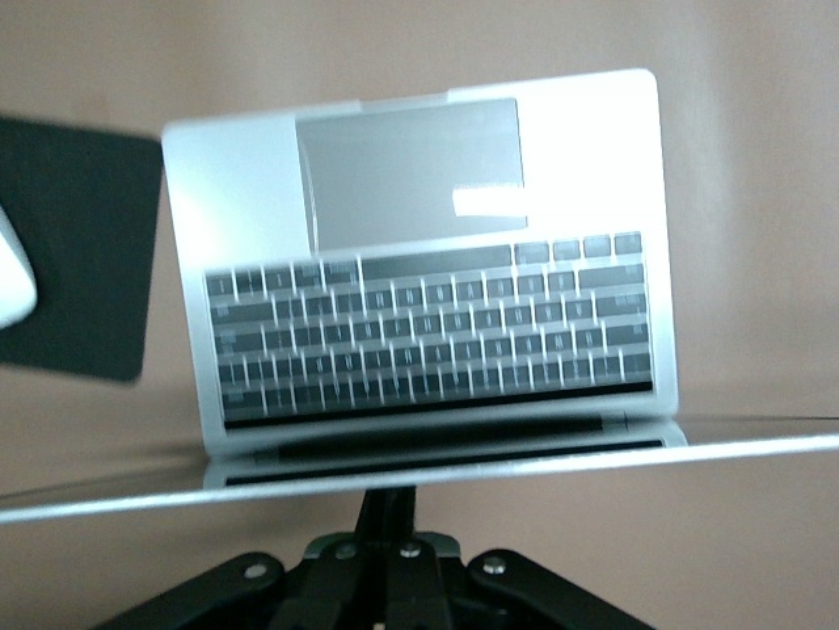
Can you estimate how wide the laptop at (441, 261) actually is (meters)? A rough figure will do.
0.21 m, roughly.

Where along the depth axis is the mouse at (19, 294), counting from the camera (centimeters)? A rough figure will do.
Maybe 32 cm.

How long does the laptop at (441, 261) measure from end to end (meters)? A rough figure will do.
0.30 m end to end.

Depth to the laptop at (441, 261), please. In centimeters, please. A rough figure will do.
Looks like 31 cm.

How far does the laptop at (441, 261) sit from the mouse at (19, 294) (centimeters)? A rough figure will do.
Roughly 26 cm.

